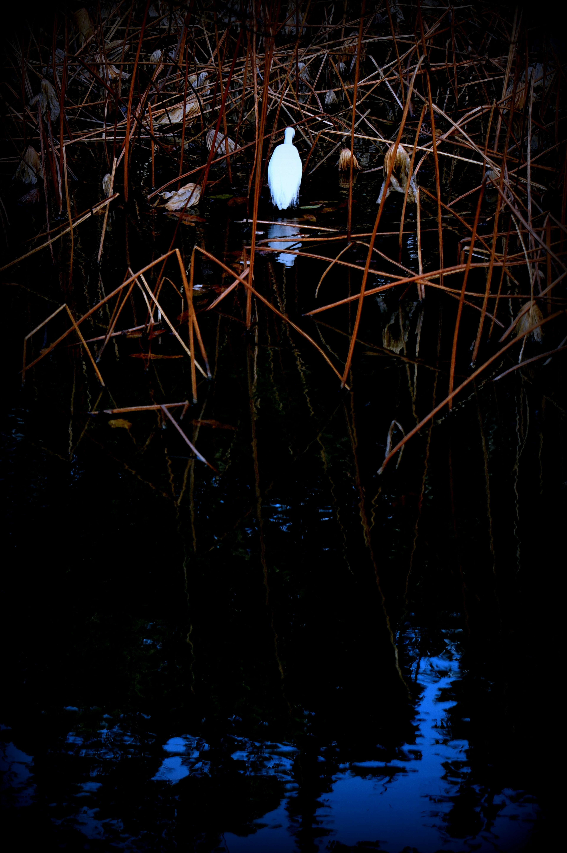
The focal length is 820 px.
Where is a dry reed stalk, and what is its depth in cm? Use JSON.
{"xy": [374, 234], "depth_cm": 312.3}
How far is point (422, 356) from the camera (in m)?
3.417
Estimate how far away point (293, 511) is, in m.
2.694
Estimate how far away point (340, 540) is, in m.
2.599
